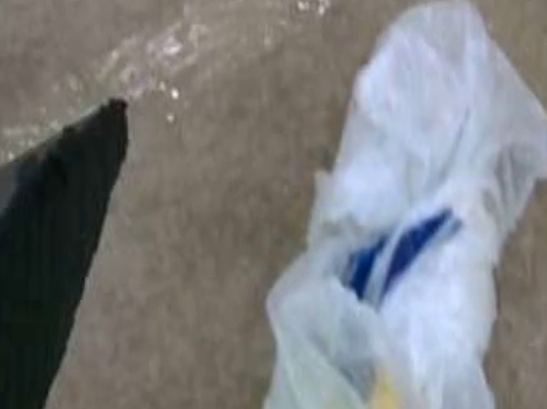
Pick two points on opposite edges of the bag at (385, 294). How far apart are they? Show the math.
Physical span ≈ 6.0 cm
Edge pixels: (283, 271), (495, 319)
Span in the image = √((495 − 283)² + (319 − 271)²) = 217 px
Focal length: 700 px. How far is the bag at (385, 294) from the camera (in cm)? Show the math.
Depth = focal length × physical span / span in the image = 700 × 6.0 / 217 = 19.4 cm
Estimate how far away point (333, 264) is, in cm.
19.6
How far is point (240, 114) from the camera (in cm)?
27.6
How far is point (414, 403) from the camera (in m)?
0.165
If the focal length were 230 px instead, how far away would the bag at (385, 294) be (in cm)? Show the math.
Depth = focal length × physical span / span in the image = 230 × 6.0 / 217 = 6.4 cm
